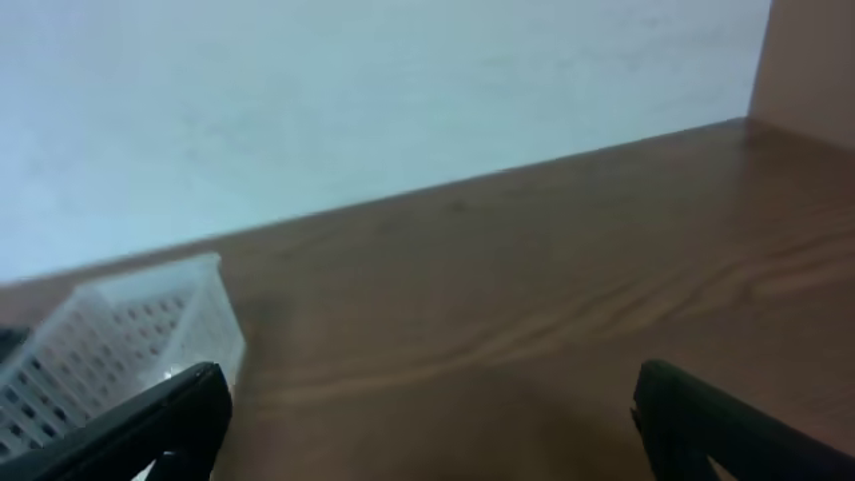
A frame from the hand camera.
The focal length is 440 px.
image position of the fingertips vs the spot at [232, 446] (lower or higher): Higher
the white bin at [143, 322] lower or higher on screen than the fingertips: Higher
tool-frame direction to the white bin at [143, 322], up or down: Down
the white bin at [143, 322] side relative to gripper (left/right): Left
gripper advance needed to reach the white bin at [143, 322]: 0.233 m
